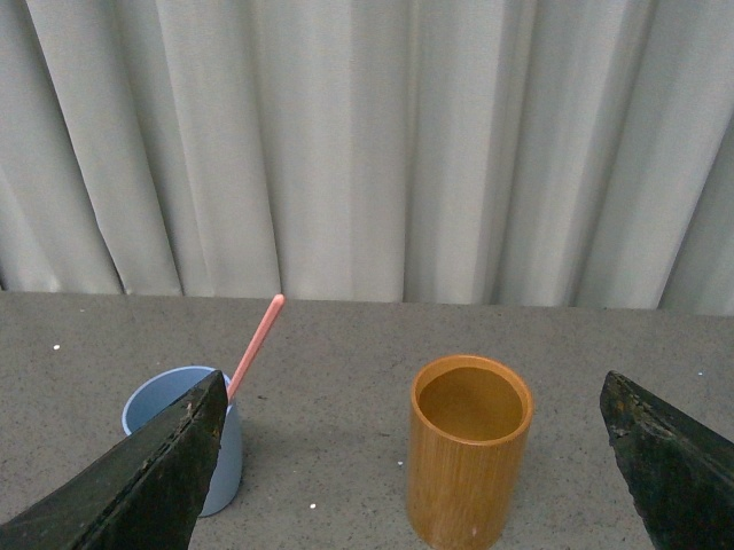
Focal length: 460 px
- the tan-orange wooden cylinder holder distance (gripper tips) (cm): 20.8
